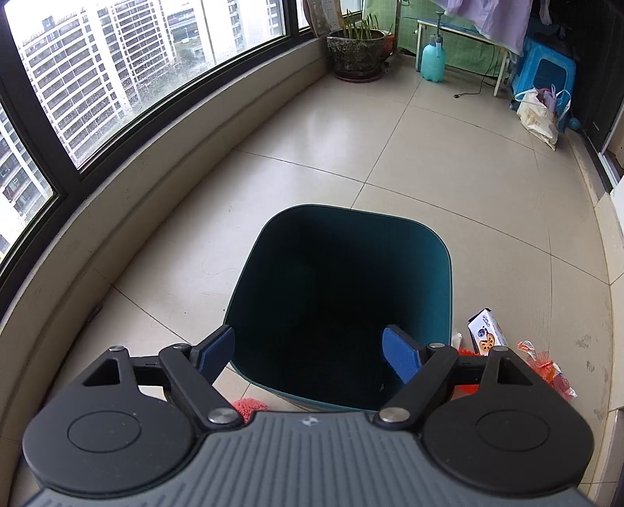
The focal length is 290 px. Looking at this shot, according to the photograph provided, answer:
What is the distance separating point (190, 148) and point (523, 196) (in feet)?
3.632

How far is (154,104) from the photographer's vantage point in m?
0.715

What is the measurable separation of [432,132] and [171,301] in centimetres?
104.9

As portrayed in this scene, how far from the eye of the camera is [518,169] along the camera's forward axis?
2.868 ft

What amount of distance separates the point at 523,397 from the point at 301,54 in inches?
56.53

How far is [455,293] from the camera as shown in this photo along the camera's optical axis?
0.622m

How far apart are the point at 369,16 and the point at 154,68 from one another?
136.4cm

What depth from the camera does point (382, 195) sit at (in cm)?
80.2

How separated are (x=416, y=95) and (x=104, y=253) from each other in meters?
1.406

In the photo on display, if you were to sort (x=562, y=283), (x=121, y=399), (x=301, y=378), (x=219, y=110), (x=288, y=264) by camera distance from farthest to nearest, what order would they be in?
(x=219, y=110), (x=562, y=283), (x=301, y=378), (x=288, y=264), (x=121, y=399)

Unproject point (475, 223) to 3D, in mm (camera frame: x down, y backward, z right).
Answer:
(-104, -735, 458)

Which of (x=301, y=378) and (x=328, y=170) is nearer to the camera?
(x=301, y=378)

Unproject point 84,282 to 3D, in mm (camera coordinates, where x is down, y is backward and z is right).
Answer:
(59, -606, -607)

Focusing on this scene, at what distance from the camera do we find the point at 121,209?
668 millimetres

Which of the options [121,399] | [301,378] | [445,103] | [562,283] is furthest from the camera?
[445,103]

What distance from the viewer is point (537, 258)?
2.170ft

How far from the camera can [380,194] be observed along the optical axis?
0.805 meters

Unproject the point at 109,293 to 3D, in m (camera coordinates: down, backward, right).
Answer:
(0.093, -0.674, -0.567)

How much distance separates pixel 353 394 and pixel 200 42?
1130 millimetres

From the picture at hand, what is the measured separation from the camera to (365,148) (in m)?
0.930

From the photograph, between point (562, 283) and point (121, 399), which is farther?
point (562, 283)

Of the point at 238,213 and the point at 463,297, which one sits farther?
the point at 238,213

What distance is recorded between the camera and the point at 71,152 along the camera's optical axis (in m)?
0.534
